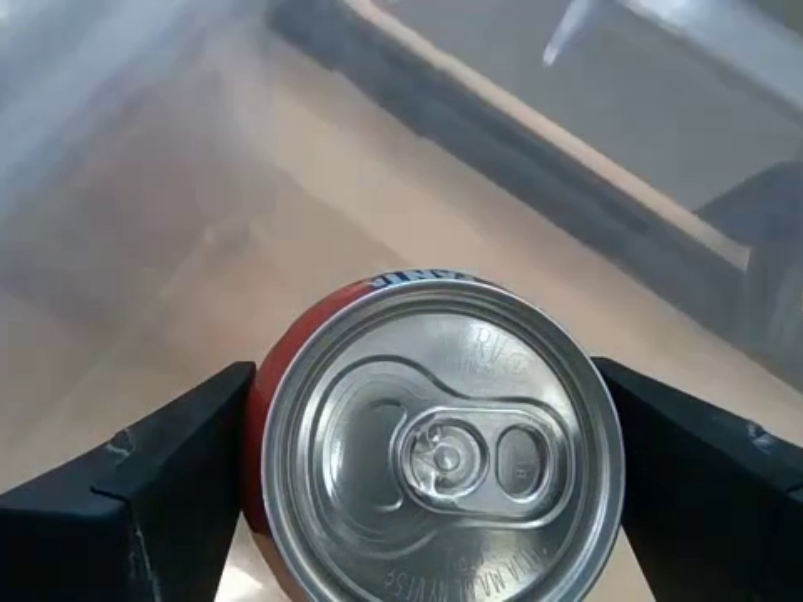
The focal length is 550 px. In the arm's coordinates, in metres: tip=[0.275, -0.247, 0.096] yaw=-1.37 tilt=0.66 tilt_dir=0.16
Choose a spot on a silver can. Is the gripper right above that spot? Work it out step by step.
Silver can: pixel (444, 457)
Where the gripper would land: (431, 392)
Error right in the picture ~ -0.002 m
Error up in the picture ~ -0.013 m
Picture right, in the arm's axes = (cos(yaw), sin(yaw)) = (cos(-1.37), sin(-1.37)) = (0.199, -0.980)
Picture up, in the arm's axes = (-sin(yaw), cos(yaw)) = (0.980, 0.199)
Move = error right * picture right + error up * picture up = -0.002 * (0.199, -0.980) + (-0.013) * (0.980, 0.199) = (-0.013, -0.001) m
New position = tip + move = (0.275, -0.247) + (-0.013, -0.001) = (0.262, -0.248) m
Distance to move = sqrt((-0.013)**2 + (-0.001)**2) = 0.013 m
Lined up (within 0.02 m)? 0.013 < 0.02, so yes
